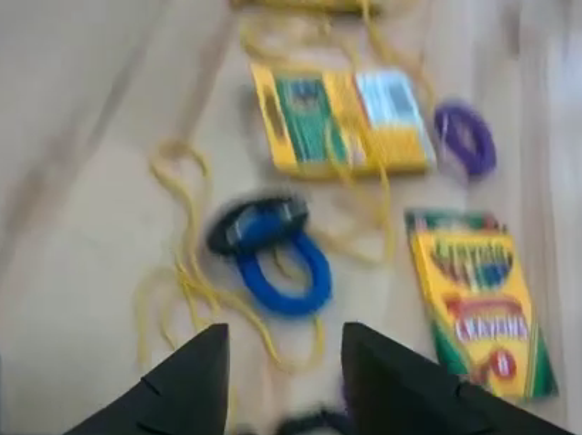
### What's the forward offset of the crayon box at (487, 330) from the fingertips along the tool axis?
12.6 cm

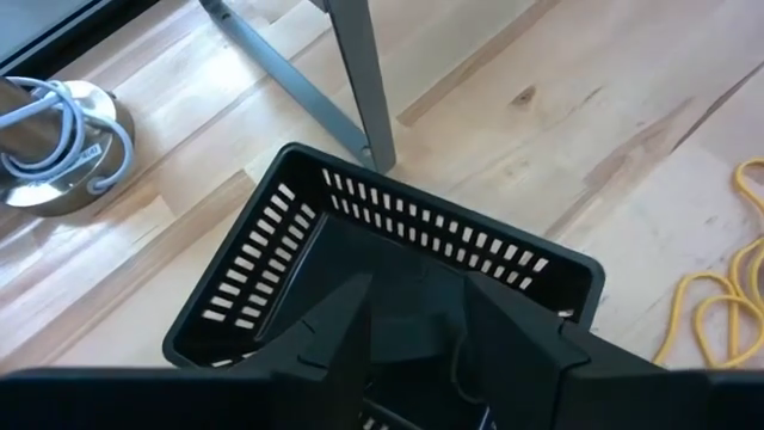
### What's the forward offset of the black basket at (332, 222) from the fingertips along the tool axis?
11.6 cm

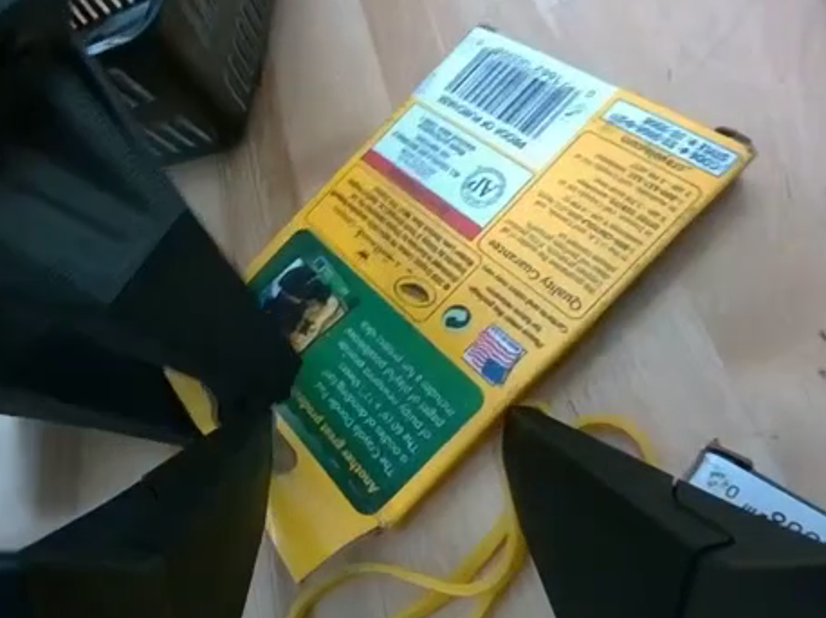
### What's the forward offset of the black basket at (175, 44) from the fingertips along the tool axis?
5.9 cm

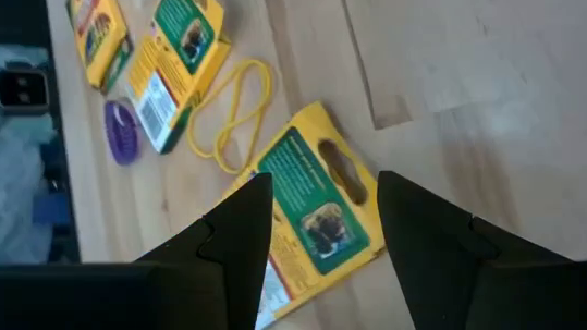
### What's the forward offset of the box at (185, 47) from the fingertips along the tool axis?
12.8 cm

